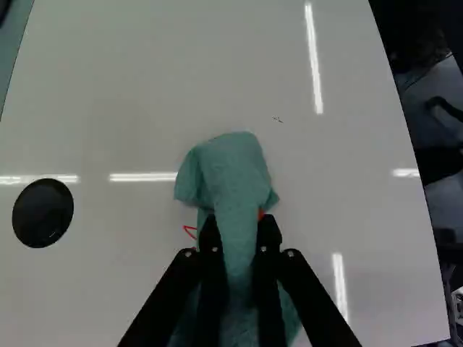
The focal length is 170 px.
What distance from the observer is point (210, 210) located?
0.598 feet

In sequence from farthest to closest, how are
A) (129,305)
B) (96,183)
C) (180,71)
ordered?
(180,71)
(96,183)
(129,305)

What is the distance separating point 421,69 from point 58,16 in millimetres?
1885

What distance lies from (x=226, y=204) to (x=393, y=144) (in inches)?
9.93

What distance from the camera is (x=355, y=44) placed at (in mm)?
267

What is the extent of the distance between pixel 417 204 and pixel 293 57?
0.27m

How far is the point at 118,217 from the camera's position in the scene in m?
0.20

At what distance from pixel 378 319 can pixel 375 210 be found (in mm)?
125

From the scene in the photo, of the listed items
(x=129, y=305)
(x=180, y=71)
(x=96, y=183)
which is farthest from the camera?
(x=180, y=71)

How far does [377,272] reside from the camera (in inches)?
7.96

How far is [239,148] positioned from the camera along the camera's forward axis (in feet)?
0.60

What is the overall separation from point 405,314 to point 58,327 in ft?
1.27

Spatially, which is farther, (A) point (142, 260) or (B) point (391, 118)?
(B) point (391, 118)

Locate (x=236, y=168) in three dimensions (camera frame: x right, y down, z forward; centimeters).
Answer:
(-0.1, -1.2, 16.9)

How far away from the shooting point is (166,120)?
0.745 ft

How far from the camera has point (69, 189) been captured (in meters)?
0.20

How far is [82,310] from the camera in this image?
0.18 meters

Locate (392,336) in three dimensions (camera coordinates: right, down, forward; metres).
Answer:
(0.177, 0.179, 0.189)

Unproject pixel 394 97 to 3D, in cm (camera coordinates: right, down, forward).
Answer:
(23.3, -12.3, 25.3)

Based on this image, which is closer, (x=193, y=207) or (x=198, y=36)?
(x=193, y=207)

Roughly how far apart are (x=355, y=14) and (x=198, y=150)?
35.5 cm

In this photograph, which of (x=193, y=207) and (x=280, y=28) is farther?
(x=280, y=28)

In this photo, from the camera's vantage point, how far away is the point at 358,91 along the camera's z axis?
9.89 inches
